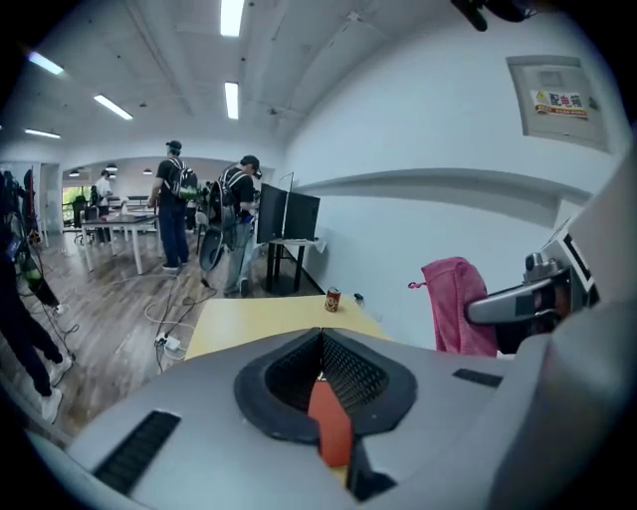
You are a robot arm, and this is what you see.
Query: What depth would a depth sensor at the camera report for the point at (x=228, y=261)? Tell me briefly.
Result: 5.1 ft or so.
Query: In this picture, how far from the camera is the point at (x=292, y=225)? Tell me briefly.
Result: 5.2 ft from the camera.
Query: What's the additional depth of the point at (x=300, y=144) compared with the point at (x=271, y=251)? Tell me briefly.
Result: Roughly 3.6 ft.
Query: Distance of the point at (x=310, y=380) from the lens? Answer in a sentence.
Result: It's 0.3 ft away.
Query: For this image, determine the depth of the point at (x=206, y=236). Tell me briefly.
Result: Close to 4.3 ft.
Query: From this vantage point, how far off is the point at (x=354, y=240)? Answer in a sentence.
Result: Its depth is about 5.0 ft.
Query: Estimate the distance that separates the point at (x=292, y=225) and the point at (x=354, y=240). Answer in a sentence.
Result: They're about 2.2 ft apart.
